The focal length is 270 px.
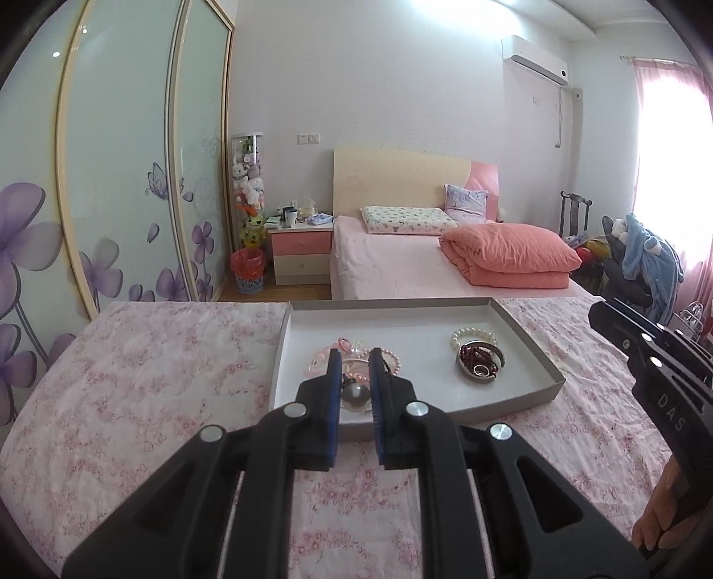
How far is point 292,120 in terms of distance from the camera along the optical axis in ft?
5.892

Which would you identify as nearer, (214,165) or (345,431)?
(345,431)

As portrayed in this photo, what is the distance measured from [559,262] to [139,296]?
200.9 cm

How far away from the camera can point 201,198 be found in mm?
1512

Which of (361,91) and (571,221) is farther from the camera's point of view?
(571,221)

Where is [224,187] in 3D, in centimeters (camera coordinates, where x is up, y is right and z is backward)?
(82.2, -103.9, -189.0)

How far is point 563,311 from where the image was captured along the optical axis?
0.435 metres

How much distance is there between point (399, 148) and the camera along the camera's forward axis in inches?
78.33

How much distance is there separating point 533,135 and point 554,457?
9.647 feet

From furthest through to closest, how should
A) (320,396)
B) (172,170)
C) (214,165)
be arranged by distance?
(214,165) > (172,170) > (320,396)

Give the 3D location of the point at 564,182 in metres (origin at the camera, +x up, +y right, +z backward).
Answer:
(1.217, 2.349, -2.224)

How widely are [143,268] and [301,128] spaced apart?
1.549m

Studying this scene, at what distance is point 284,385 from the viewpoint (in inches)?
11.00

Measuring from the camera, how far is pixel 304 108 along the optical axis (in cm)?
176.2

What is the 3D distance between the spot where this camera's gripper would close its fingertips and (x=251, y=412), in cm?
18.0

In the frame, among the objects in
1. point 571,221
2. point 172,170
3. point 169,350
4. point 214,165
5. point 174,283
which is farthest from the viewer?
point 571,221

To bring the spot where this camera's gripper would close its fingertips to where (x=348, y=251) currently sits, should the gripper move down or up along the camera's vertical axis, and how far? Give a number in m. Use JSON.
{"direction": "up", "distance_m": 0.249}

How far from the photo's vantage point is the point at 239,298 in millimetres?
1861

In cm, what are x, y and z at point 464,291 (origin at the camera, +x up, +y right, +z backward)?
(-0.3, 48.5, -115.4)

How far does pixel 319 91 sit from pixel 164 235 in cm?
155.7

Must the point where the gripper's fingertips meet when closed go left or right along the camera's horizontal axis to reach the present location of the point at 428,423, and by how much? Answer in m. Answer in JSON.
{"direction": "right", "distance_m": 0.020}

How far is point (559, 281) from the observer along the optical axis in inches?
45.52

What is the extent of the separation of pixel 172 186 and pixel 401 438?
157.2 cm

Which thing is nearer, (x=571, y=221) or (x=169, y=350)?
(x=169, y=350)

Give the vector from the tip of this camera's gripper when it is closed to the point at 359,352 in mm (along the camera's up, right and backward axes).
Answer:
(-40, 5, -194)

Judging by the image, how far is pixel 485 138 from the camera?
1985mm

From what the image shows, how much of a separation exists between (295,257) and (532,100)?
276.2 cm
